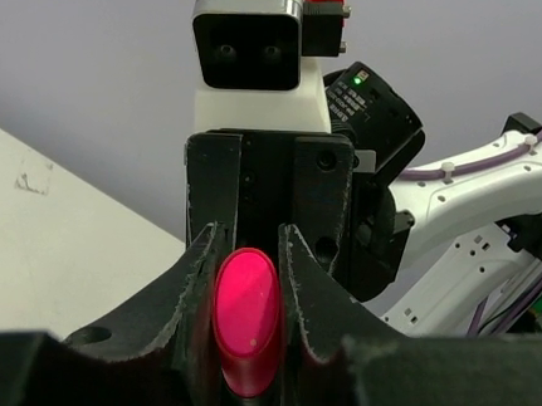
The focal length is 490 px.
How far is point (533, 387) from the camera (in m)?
0.032
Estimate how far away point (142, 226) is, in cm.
76.7
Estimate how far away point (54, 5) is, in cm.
76.7
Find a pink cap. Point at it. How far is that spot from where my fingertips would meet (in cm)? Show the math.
Where the fingertips would meet: at (259, 232), depth ≈ 14.8 cm
Pink cap: at (247, 307), depth ≈ 10.9 cm
Forward = object depth - fingertip depth = 10.9 - 14.8 = -3.9 cm
Right of the fingertips ≈ -0.1 cm
Down from the fingertips ≈ 1.0 cm
Distance = √(forward² + right² + down²) = √((-3.9)² + (-0.1)² + 1.0²) = 4.0 cm
